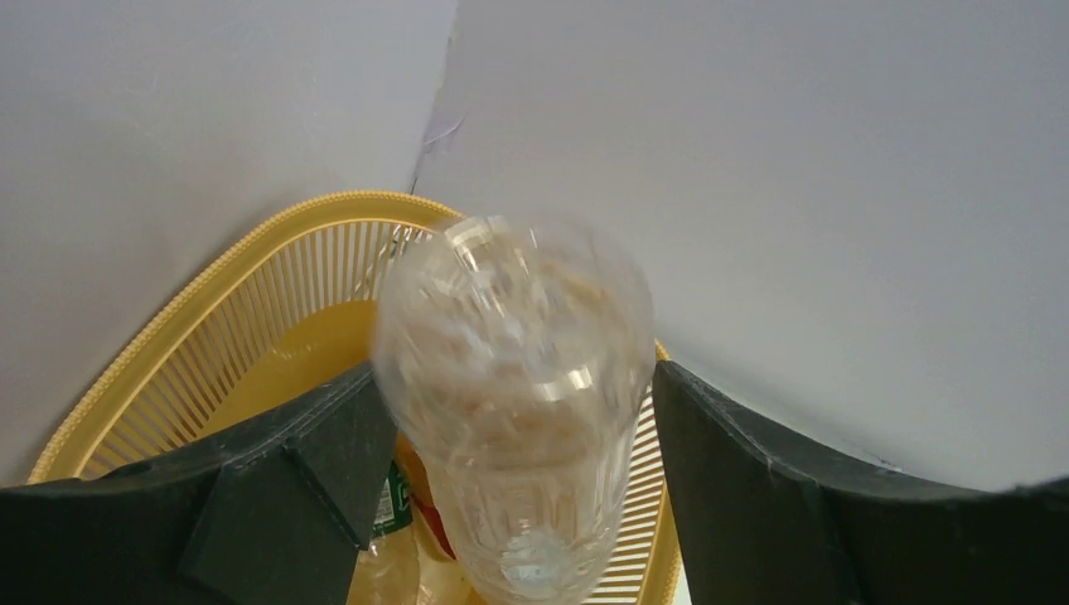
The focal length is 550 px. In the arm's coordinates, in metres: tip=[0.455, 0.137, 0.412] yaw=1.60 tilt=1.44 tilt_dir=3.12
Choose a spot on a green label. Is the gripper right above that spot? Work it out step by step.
Green label: at (395, 507)
Going straight down, the gripper lands at: (395, 536)
Gap right in the image ≈ -0.004 m
Gap up in the image ≈ 0.020 m
Image right, in the arm's axes = (cos(yaw), sin(yaw)) = (cos(1.60), sin(1.60)) = (-0.029, 1.000)
Image up, in the arm's axes = (-sin(yaw), cos(yaw)) = (-1.000, -0.029)
Move = gap right × image right + gap up × image up = -0.004 × (-0.029, 1.000) + 0.020 × (-1.000, -0.029) = (-0.020, -0.005) m
Goal = tip + move = (0.455, 0.137) + (-0.020, -0.005) = (0.435, 0.132) m
Length of the move = √((-0.020)² + (-0.005)²) = 0.021 m
Lined up (within 0.02 m)? 0.021 ≥ 0.02, so no
